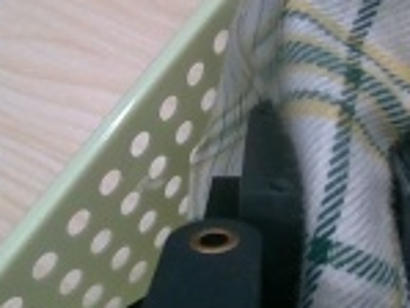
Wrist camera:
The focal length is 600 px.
[request] If you measured straight from point x=229, y=284 to point x=114, y=80 with a ruler, what would you get?
[reply] Roughly 24.5 centimeters.
[request] How far back from the lens is point x=339, y=6?
[reply] Roughly 7.9 centimeters.
[request] In this picture, how far from the camera is point x=122, y=34?
[reply] Roughly 31.3 centimeters.
